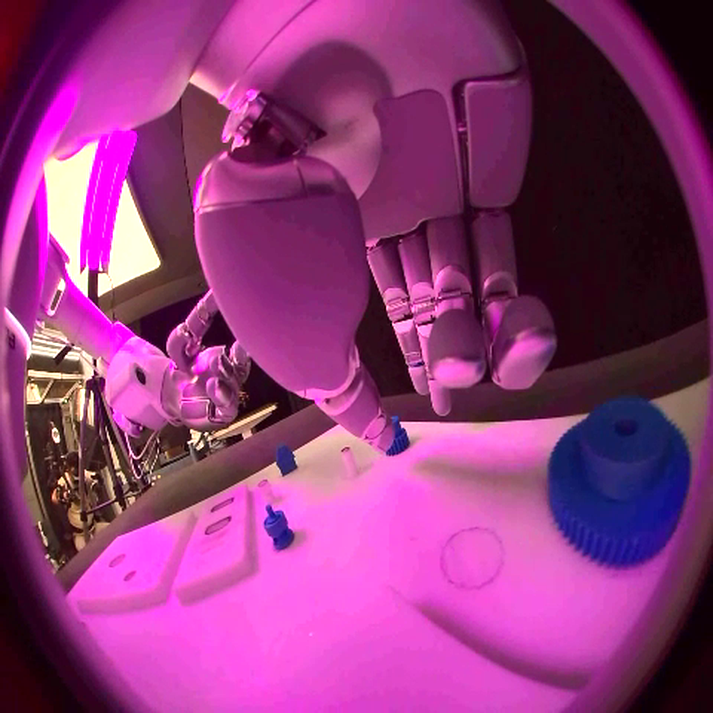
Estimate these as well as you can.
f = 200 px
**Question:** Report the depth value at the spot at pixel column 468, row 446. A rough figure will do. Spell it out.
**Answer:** five inches

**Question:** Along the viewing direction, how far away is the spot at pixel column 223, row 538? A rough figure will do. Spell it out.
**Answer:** four inches

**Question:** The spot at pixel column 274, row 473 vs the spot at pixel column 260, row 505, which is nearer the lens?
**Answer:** the spot at pixel column 260, row 505

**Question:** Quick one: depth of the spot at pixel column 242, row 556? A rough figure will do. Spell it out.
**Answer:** three inches

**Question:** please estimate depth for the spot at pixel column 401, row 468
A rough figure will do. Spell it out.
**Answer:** five inches

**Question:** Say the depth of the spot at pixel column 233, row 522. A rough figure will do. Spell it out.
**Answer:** four inches

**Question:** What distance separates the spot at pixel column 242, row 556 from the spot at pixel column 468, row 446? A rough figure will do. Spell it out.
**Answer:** six inches

